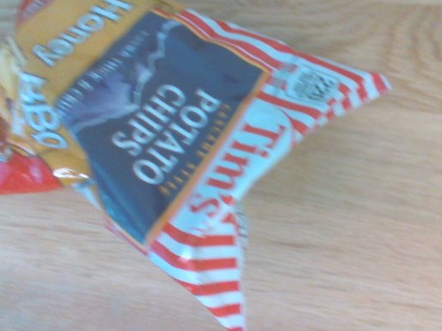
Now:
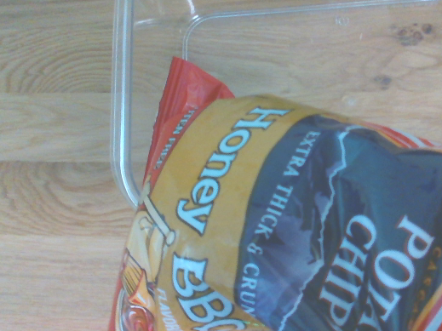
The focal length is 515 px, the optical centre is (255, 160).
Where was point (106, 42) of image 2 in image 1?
out of view
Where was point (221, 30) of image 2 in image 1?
out of view
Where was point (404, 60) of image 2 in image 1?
out of view
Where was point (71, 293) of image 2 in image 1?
out of view
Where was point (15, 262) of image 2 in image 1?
out of view
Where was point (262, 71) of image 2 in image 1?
out of view
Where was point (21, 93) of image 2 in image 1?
out of view
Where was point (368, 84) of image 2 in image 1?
out of view
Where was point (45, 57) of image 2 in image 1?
out of view
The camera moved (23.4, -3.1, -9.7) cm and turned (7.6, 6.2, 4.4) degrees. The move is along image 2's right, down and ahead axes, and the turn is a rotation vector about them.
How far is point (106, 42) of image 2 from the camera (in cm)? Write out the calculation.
In image 1: out of view, so can't triangulate
Estimated depth ≈ 37.1 cm
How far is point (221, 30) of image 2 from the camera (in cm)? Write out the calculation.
In image 1: out of view, so can't triangulate
Estimated depth ≈ 37.0 cm
